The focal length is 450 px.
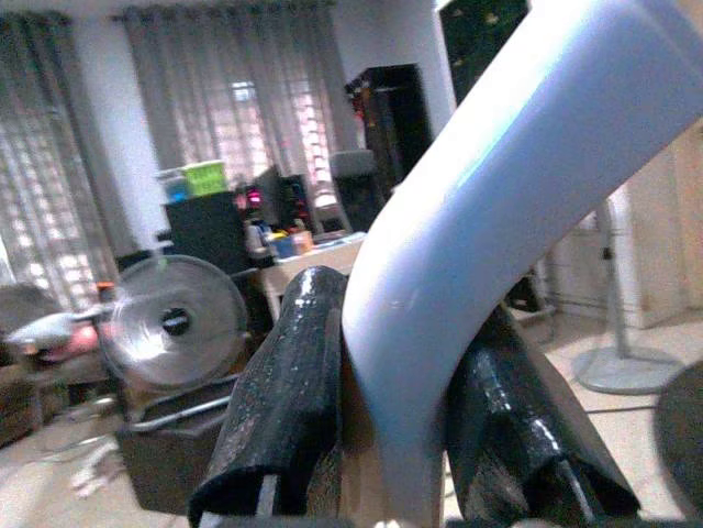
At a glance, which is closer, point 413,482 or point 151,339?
point 413,482

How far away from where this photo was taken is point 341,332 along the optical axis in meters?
0.070

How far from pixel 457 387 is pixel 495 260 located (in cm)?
2.0

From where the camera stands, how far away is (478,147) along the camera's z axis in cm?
6.0

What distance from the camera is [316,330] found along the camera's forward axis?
6.7 centimetres

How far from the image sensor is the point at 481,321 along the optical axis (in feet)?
0.206

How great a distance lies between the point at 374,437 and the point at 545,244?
0.129 ft

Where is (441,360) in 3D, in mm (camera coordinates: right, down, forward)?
(13, 15, 64)

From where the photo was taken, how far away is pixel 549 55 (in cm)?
6.0

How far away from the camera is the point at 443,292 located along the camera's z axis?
61mm

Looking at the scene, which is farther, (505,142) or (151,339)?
(151,339)

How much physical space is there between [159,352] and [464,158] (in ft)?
4.528

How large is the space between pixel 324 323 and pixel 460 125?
0.035 m

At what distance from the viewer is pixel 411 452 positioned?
0.072 m

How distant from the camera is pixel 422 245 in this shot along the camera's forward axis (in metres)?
0.061

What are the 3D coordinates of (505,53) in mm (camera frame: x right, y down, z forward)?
(22, -29, 64)
